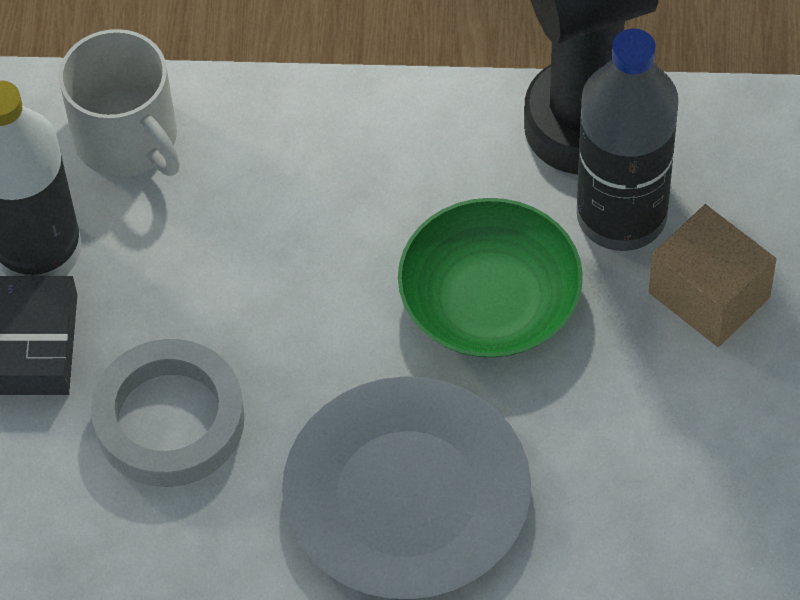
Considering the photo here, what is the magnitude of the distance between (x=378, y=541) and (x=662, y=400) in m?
0.237

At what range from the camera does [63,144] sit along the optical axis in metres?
2.238

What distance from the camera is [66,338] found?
2.116 m

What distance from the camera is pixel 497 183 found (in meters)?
2.208

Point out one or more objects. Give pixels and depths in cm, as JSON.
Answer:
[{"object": "plate", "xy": [406, 487], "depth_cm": 207.4}]

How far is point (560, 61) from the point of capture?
2126 mm

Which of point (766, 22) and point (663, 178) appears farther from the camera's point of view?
point (766, 22)

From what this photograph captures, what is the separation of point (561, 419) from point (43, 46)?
1.242 metres

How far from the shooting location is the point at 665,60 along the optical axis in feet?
10.306

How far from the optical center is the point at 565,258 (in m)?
2.148

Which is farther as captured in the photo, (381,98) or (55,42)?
(55,42)

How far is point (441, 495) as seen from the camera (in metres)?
2.070

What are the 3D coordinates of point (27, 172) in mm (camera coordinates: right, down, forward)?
(-266, -91, 2051)

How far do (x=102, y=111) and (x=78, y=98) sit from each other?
26mm

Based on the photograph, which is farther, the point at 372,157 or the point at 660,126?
the point at 372,157

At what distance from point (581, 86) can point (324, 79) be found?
0.758 feet

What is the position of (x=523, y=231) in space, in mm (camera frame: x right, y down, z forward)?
(93, -52, 2168)

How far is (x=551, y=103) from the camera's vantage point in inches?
86.25
